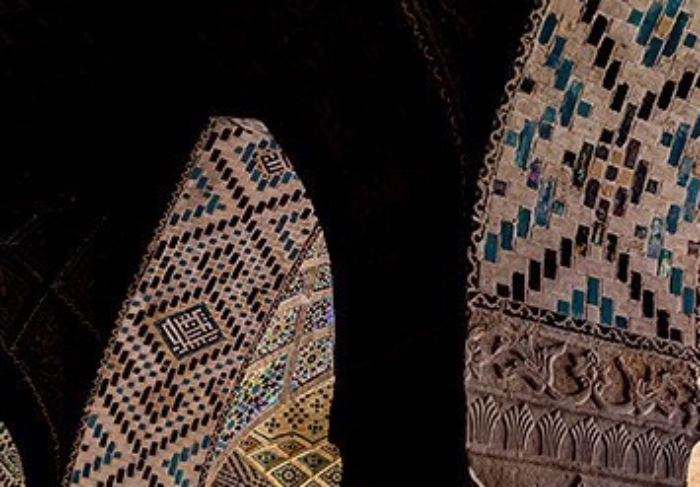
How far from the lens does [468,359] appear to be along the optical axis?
9.88ft

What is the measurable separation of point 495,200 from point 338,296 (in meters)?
0.68

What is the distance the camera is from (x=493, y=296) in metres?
3.14

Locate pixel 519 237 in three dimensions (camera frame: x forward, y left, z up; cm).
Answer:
(324, -47, 2)

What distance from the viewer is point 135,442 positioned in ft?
21.0

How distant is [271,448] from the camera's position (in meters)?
11.6

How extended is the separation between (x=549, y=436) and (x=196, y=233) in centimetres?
331

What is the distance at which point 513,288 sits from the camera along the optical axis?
3.18 m

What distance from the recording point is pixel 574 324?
126 inches

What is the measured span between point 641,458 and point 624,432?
85 mm

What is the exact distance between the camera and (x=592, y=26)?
3276mm

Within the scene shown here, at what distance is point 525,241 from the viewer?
324cm

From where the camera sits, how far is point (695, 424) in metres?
3.21

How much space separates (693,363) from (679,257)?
1.08ft

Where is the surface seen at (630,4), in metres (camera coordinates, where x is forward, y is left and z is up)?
(3.27, -0.79, 0.68)

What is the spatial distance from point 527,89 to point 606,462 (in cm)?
106

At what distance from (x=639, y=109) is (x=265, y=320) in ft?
11.0

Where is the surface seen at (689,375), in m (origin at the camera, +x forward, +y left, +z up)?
(3.27, -0.98, -0.38)
